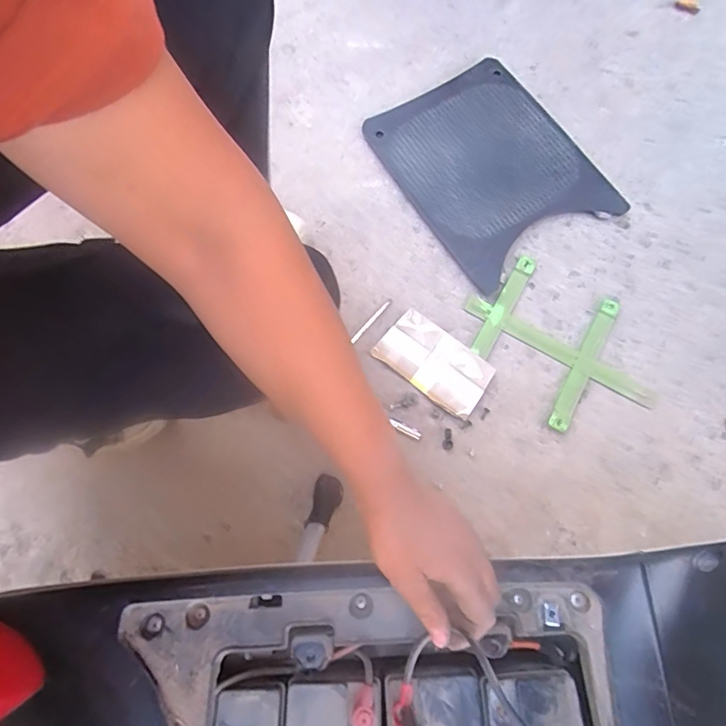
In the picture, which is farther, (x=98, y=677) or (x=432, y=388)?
(x=432, y=388)

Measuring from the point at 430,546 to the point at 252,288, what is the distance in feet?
0.739

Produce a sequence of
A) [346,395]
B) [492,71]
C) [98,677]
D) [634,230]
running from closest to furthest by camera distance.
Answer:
[346,395] < [98,677] < [634,230] < [492,71]

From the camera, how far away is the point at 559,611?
1.330 ft

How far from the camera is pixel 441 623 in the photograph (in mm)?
371

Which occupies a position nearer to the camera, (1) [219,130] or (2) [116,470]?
(1) [219,130]

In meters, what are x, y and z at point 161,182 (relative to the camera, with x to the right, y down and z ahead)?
(-0.097, -0.088, 0.233)

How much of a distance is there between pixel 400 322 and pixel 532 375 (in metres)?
0.221

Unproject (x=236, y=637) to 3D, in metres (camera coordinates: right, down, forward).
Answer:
(-0.101, 0.220, 0.401)

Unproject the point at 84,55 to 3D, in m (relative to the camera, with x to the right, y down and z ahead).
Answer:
(-0.105, -0.117, 0.182)

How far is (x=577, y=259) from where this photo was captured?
0.788 metres

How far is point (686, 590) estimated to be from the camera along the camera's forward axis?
374 millimetres

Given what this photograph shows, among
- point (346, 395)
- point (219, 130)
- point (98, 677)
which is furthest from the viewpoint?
point (98, 677)

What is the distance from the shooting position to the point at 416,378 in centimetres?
73.8

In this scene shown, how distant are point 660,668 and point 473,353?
1.463 feet

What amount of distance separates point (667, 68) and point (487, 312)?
597mm

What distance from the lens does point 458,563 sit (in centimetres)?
35.8

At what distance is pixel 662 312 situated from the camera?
75.5 cm

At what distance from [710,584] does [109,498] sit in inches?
28.29

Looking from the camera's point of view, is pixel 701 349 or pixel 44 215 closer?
pixel 701 349

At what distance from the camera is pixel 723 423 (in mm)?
702

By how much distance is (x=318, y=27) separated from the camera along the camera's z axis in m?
0.887

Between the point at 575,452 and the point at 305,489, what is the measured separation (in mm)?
403
